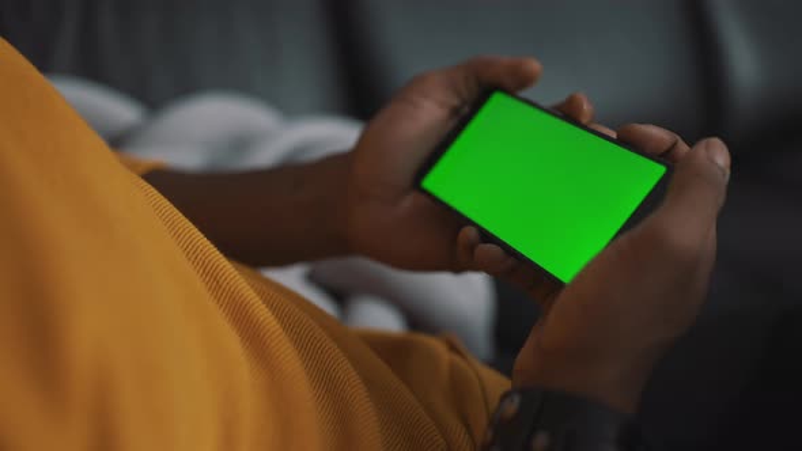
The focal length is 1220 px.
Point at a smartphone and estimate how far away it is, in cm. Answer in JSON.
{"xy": [541, 184], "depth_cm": 61.1}
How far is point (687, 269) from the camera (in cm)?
48.7
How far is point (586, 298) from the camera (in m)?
0.489
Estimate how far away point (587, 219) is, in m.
0.577
